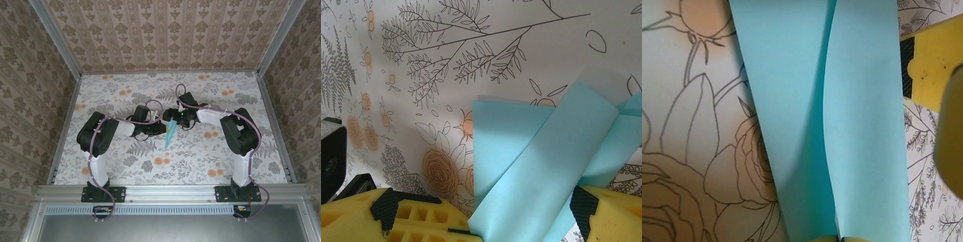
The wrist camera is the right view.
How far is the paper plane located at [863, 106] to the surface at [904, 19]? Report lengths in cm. Roughly 6.3cm.
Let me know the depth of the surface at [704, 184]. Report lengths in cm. I'd estimate 7.1cm.
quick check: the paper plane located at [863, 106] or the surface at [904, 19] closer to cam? The paper plane located at [863, 106] is closest.
